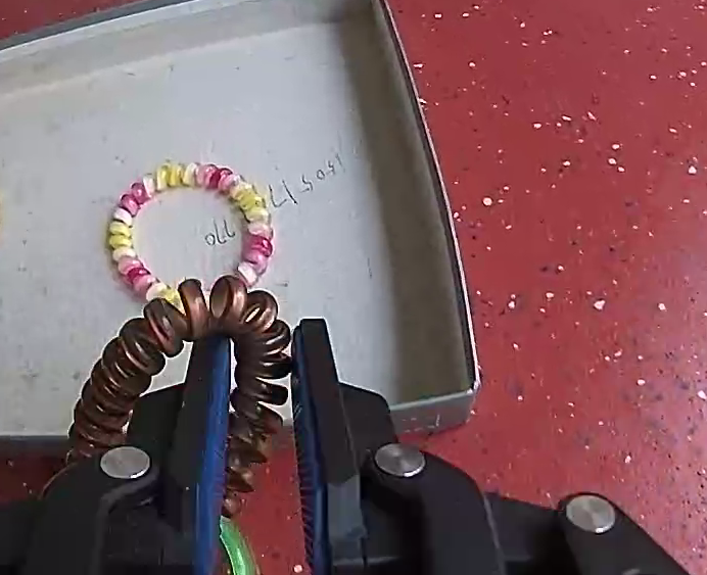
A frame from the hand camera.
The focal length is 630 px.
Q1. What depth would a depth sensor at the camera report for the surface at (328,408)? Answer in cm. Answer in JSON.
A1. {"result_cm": 8.8}

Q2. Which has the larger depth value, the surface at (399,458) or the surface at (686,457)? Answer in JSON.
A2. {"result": "surface at (686,457)"}

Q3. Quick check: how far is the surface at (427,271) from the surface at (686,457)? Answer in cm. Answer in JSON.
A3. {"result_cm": 11.6}

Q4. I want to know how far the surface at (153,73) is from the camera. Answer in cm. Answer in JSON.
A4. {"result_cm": 29.3}

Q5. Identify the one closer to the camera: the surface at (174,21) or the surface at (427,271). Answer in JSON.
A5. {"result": "surface at (427,271)"}

